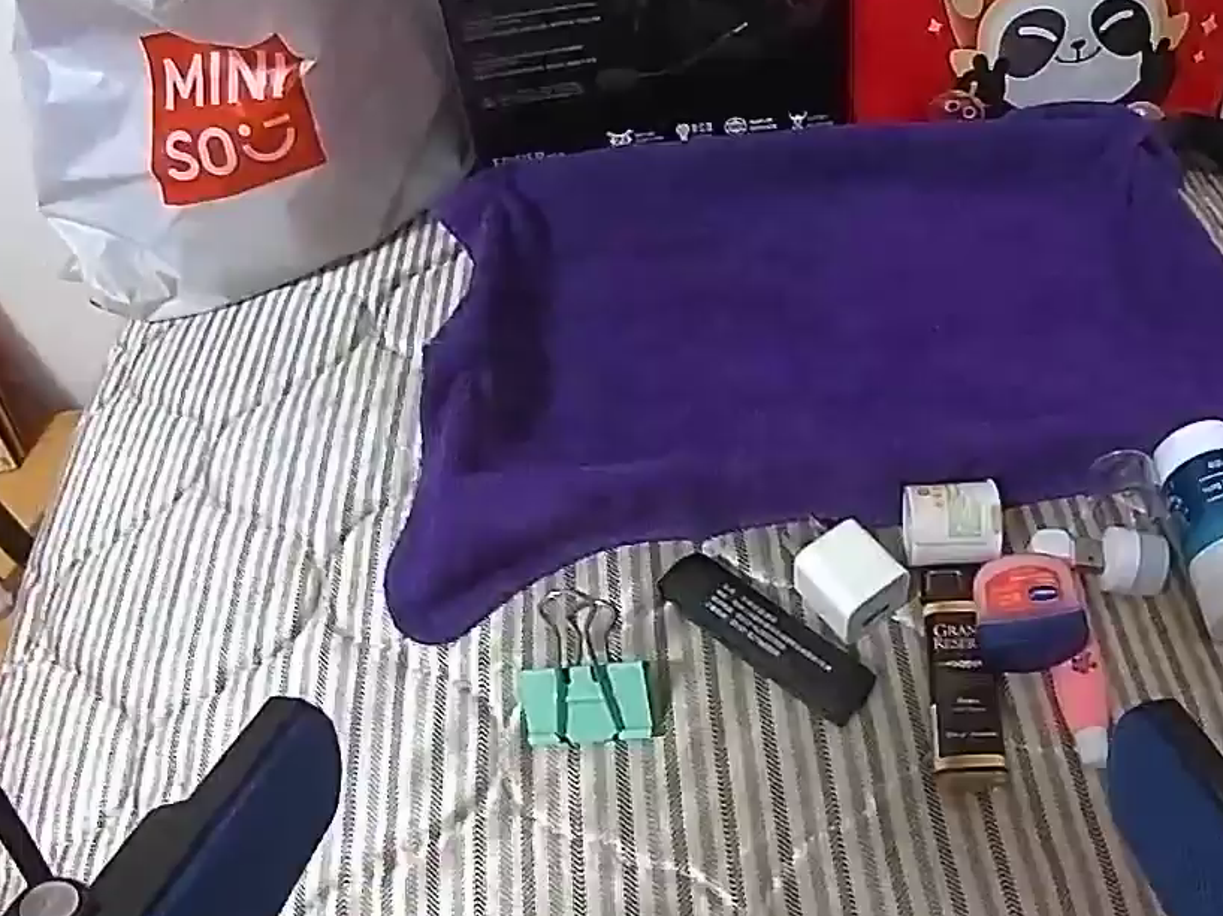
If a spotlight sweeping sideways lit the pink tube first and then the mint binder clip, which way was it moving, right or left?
Left

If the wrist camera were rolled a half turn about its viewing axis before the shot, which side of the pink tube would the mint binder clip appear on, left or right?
Right

